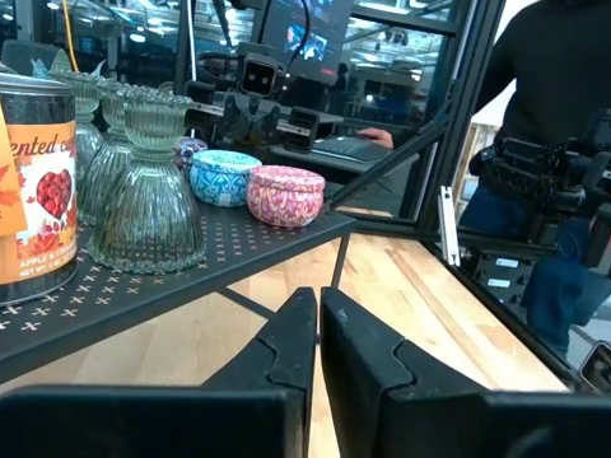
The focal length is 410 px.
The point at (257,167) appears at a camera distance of 338 millimetres.
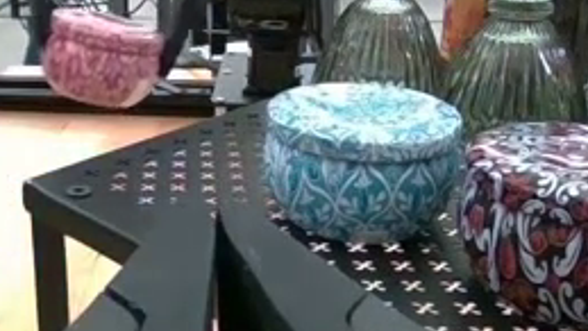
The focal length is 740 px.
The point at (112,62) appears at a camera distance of 345 millimetres.
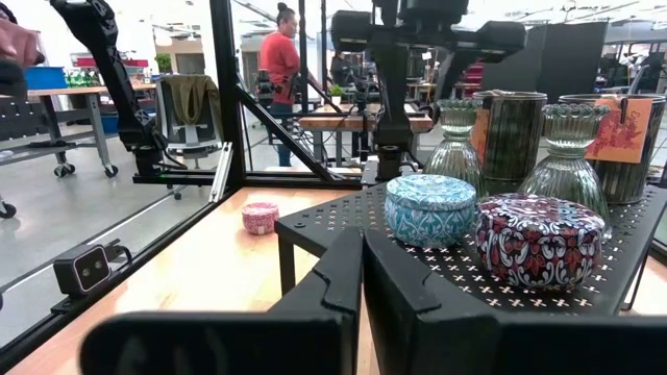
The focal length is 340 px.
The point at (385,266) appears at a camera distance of 79 millimetres.
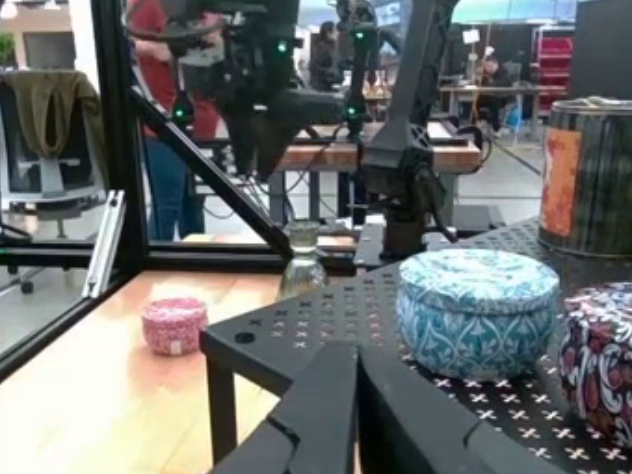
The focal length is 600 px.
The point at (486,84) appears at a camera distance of 3848 millimetres.
